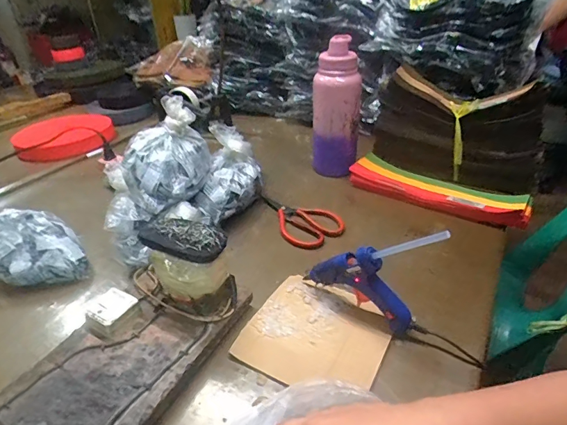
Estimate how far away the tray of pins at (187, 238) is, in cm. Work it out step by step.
Edge pixels: (137, 227), (224, 249)
Physical size ≈ 10.2 cm
Apparent size = √((224 - 137)² + (249 - 227)²) = 90 px
Focal length ≈ 390 px
Distance from the camera = focal length × physical size / apparent size = 390 × 10.2 / 90 = 44.2 cm
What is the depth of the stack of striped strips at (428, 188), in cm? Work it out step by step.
Edge pixels: (349, 167), (531, 215)
Physical size ≈ 33.6 cm
Apparent size = √((531 - 349)² + (215 - 167)²) = 188 px
Distance from the camera = focal length × physical size / apparent size = 390 × 33.6 / 188 = 69.7 cm
